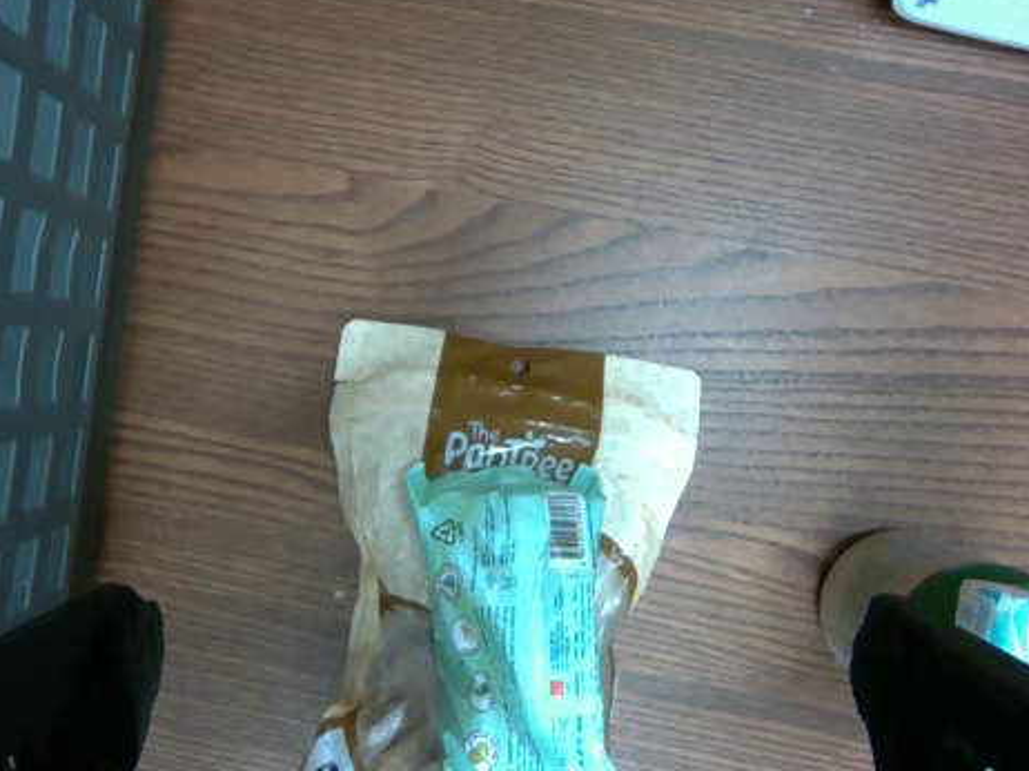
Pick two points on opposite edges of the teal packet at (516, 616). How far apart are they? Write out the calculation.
Real span: about 6.0 cm
Edge pixels: (432, 619), (595, 614)
Apparent span = sqrt((595 - 432)^2 + (619 - 614)^2) = 163 px
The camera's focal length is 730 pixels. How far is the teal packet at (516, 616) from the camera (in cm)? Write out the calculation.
Depth = focal length * real span / apparent span = 730 * 6.0 / 163 = 26.9 cm
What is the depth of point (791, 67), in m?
0.315
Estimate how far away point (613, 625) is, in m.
0.299
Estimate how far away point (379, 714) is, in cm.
26.8
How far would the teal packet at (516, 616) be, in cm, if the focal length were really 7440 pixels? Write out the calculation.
Depth = focal length * real span / apparent span = 7440 * 6.0 / 163 = 273.9 cm
